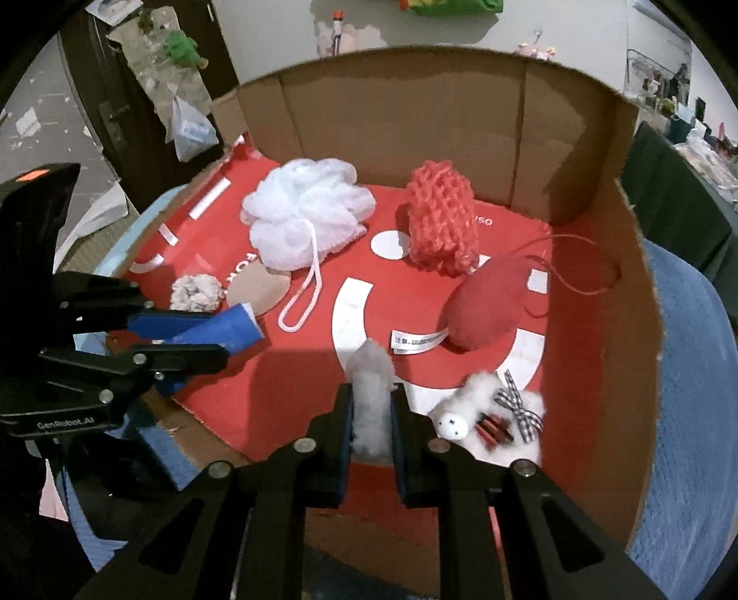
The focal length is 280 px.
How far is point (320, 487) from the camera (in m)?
0.07
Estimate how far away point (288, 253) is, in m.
0.18
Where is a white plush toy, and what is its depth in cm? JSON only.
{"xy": [455, 415], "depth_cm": 12.0}
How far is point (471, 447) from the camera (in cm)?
11.4
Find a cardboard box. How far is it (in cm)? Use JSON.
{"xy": [539, 136], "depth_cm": 14.4}
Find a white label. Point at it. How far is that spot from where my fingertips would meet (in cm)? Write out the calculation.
Where the fingertips would meet: at (372, 398), depth ≈ 12.9 cm
White label: at (403, 342), depth ≈ 16.0 cm
Forward = object depth − fingertip depth = 16.0 − 12.9 = 3.1 cm
Right of the fingertips ≈ 1.8 cm
Down from the fingertips ≈ -2.4 cm
Straight-line distance = √(forward² + right² + down²) = √(3.1² + 1.8² + (-2.4)²) = 4.3 cm
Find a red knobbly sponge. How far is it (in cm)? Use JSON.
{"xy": [444, 242], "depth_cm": 15.8}
